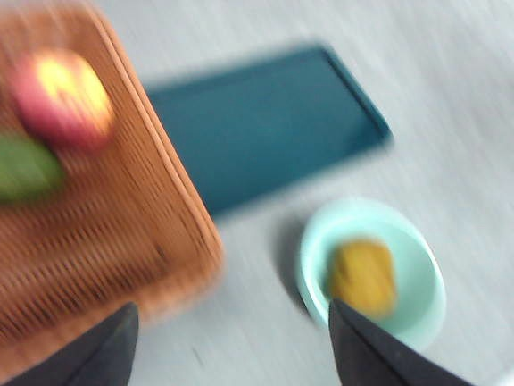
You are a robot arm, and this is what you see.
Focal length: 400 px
Measured against the claw, the kiwi at (362, 278) lies right.
For the fingertips to be even with the basket at (69, 224), the arm must advance 0.199 m.
For the fingers to line up with the tray at (264, 125), the hand should shift 0.030 m to the right.
